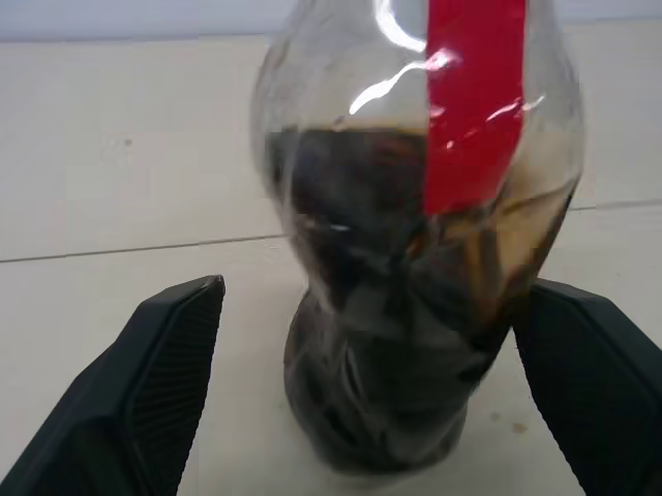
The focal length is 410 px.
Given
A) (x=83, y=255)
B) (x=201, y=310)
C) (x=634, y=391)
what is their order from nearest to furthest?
(x=634, y=391), (x=201, y=310), (x=83, y=255)

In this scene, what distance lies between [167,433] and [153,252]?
0.396 feet

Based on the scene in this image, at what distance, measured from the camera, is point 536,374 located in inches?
3.26

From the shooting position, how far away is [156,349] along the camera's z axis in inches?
2.55

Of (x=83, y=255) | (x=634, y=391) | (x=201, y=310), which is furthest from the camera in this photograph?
(x=83, y=255)

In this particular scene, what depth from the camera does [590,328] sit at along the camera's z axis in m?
0.070

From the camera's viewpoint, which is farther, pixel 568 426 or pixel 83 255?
pixel 83 255

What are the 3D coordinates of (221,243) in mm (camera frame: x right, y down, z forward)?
(-47, -3, 176)

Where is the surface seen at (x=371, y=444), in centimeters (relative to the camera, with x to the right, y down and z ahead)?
(0.9, 4.4, 9.1)

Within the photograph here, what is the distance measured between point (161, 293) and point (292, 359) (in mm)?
38

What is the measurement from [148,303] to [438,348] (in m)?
0.055

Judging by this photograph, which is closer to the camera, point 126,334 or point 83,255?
point 126,334

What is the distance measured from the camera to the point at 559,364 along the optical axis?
7.6 centimetres

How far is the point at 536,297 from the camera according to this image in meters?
0.084

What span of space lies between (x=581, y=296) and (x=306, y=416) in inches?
2.64

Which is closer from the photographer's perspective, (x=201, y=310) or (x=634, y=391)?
(x=634, y=391)

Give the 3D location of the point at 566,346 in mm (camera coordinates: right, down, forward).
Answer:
(44, 18, 75)

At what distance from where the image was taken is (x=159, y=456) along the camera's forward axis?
6.5 centimetres

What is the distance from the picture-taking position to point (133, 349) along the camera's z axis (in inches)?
2.55

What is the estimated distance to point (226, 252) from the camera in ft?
0.559

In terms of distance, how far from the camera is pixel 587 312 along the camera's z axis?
0.072 metres
